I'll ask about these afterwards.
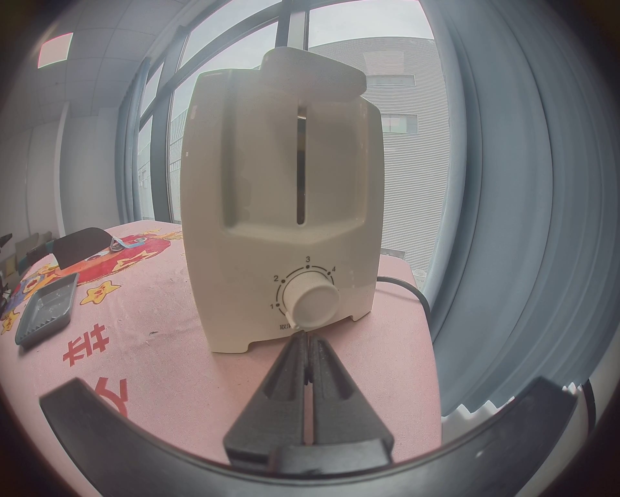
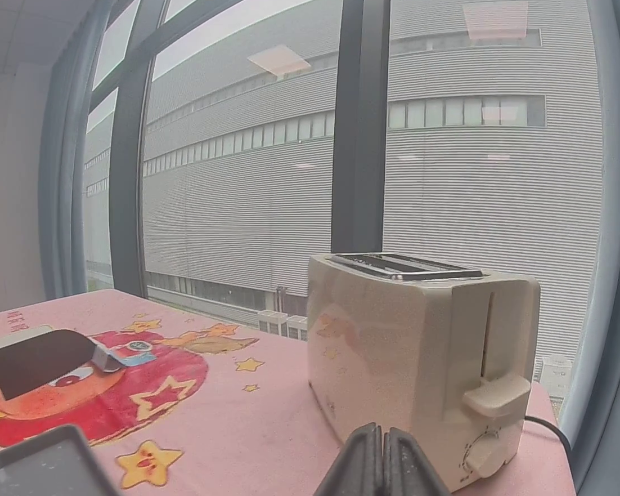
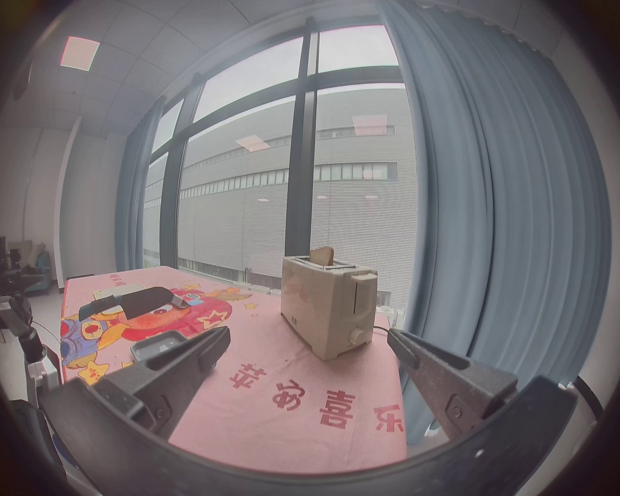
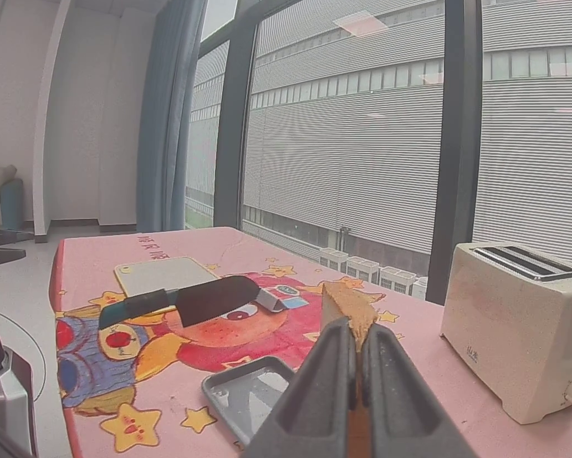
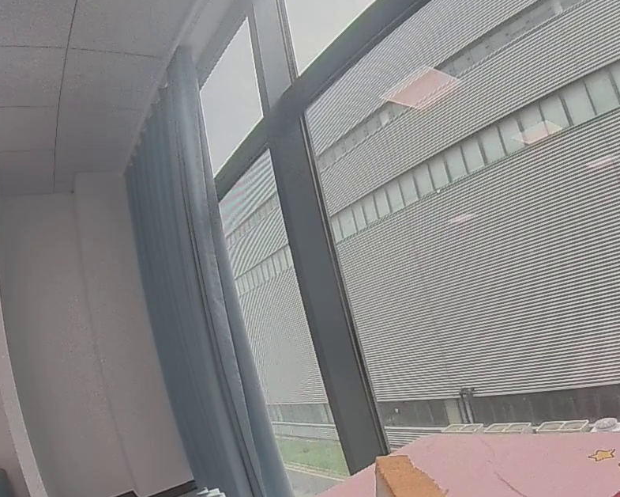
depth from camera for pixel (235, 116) 225.4 centimeters
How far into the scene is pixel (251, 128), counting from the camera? 210.6 centimeters
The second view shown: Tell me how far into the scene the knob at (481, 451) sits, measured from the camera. 14.3 centimeters
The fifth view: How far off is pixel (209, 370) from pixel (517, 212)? 169.9 centimeters
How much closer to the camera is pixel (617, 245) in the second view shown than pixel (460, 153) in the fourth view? 37.4 centimeters
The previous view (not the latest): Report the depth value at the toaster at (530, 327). 22.8 centimeters
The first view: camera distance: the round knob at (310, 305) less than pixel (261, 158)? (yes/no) no
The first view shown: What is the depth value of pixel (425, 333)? 10.9 centimeters
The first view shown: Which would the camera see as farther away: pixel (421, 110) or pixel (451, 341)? pixel (421, 110)
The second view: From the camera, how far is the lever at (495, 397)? 13.6 centimeters
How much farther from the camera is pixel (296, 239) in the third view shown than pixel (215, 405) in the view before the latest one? 53.3 centimeters
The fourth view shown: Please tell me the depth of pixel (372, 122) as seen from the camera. 103.8 centimeters
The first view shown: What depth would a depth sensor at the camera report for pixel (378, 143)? 9.5 centimeters
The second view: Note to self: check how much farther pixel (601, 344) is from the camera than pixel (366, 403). 14.2 centimeters
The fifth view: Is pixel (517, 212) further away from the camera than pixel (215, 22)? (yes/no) no
